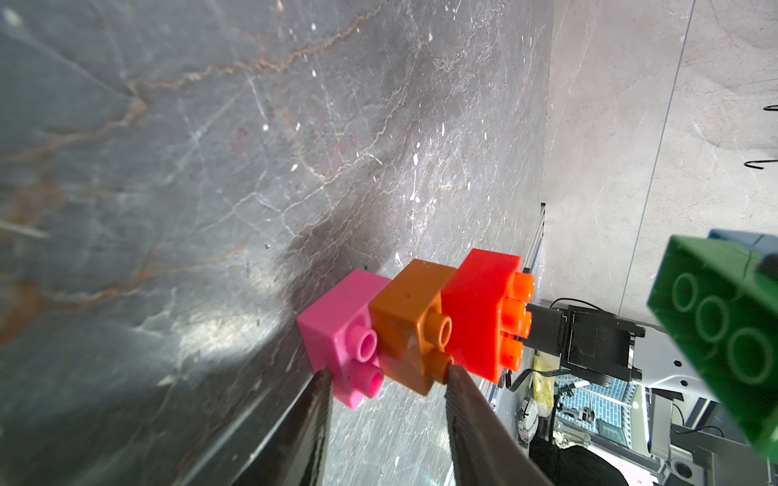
The red brick located at (476, 303): nearer than 3 in to the end effector's fingertips?
(a) No
(b) Yes
Answer: (b)
The pink brick located at (332, 324): nearer than 0.6 in to the end effector's fingertips?
(a) No
(b) Yes
Answer: (a)
